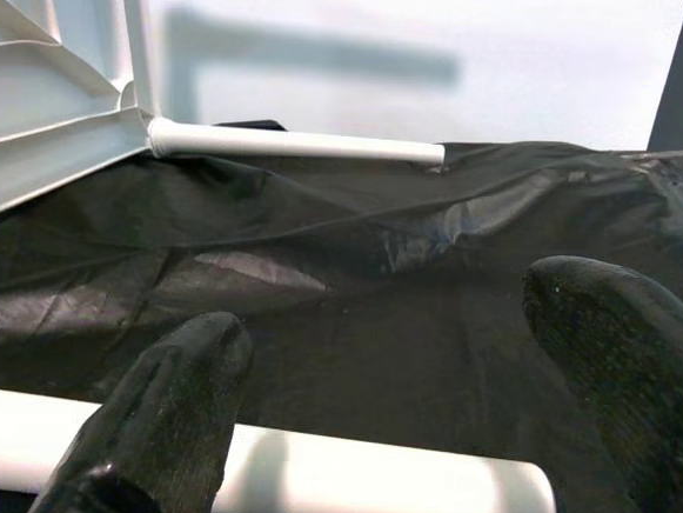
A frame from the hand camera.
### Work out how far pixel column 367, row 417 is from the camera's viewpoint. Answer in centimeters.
20.2

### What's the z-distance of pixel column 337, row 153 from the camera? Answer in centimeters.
50.0

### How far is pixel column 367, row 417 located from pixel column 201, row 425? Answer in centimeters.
13.8

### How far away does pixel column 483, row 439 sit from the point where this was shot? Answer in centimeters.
19.4

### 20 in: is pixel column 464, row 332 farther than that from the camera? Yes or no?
no

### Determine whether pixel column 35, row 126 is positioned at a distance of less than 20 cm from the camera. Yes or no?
no

